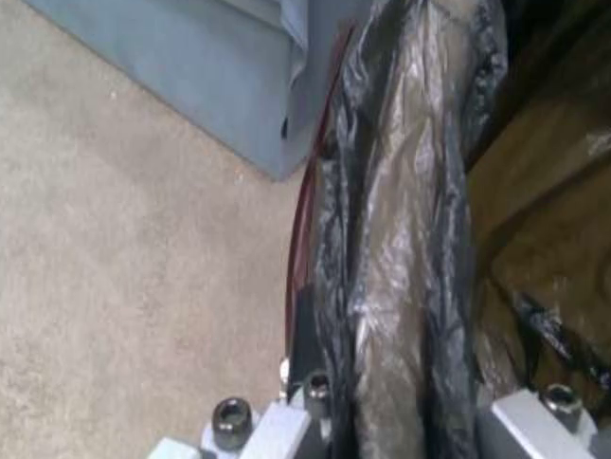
Question: Between pixel (153, 101) and pixel (62, 288), what's the distance? Measure in cm. Leave out the unit.
Answer: 26.8

Question: How far away does pixel (98, 323) sit from the point where this was shot? Measure in cm. Leave out the unit.
Answer: 47.3

Question: depth from camera for pixel (41, 325)
Measure in cm. Leave out the unit.
Answer: 46.6

